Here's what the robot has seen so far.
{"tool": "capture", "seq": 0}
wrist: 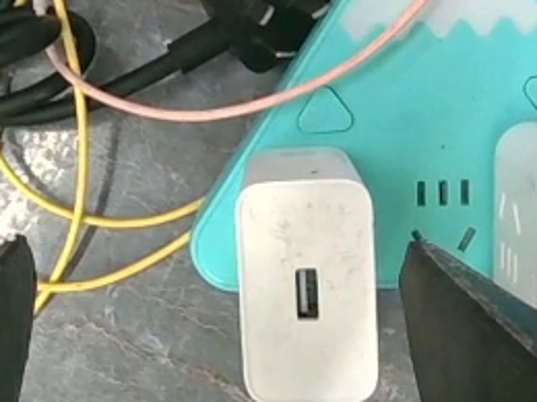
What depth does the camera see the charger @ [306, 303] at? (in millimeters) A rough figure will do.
189

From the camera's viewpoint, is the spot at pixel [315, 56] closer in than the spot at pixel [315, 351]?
nope

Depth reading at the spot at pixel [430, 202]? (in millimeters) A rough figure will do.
239

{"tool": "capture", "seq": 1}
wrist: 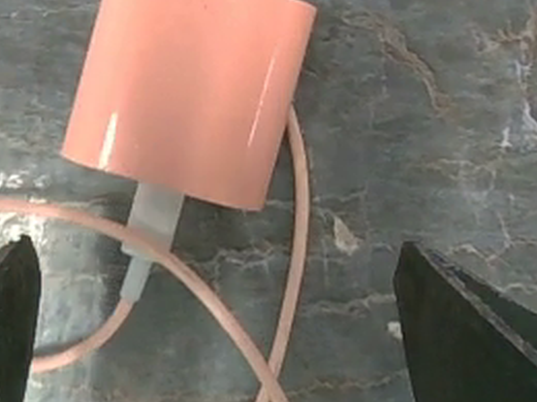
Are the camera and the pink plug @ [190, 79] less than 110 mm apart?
nope

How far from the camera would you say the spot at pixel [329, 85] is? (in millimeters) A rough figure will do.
181

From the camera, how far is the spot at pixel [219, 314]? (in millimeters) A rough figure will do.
183

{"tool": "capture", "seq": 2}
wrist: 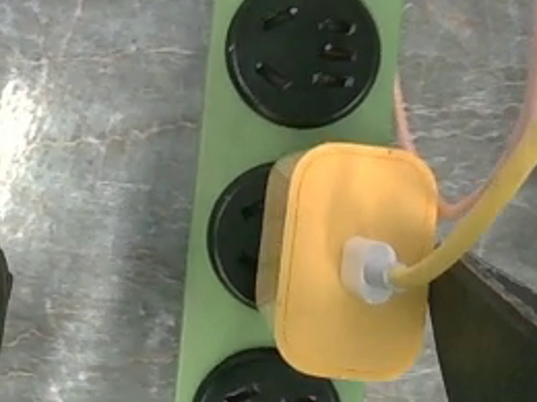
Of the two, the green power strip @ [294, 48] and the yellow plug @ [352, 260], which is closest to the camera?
yellow plug

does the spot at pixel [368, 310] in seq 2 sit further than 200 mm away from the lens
nope

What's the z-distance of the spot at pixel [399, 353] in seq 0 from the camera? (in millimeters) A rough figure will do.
274

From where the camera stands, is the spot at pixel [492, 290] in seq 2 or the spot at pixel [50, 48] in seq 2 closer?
spot at pixel [492, 290] in seq 2

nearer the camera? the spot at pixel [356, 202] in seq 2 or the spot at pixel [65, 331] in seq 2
spot at pixel [356, 202] in seq 2

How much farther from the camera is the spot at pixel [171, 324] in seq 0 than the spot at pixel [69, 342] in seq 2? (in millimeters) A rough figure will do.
56

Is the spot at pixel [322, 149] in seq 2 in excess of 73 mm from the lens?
yep

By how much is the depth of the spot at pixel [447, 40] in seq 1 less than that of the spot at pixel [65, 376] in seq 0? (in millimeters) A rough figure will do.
96

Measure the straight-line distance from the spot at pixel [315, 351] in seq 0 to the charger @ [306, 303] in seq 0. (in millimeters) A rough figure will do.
12

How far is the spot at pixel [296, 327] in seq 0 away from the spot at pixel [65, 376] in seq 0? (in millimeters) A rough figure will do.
120

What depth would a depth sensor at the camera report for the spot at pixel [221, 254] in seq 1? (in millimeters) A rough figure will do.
183

